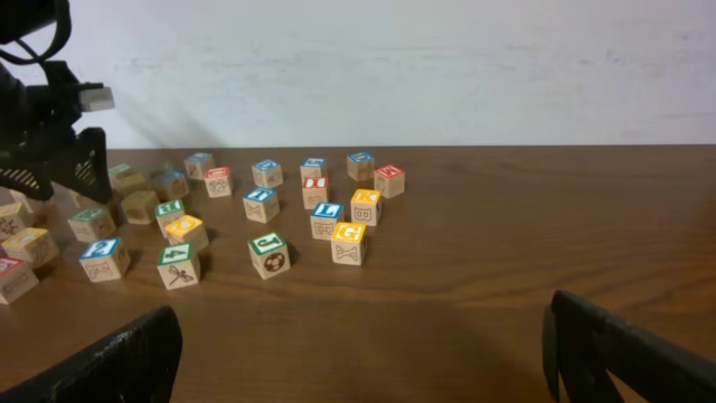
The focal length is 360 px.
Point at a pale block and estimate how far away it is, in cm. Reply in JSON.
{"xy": [266, 246], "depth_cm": 34.5}
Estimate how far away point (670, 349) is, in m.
0.064
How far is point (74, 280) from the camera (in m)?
0.361
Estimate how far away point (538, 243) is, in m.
0.379
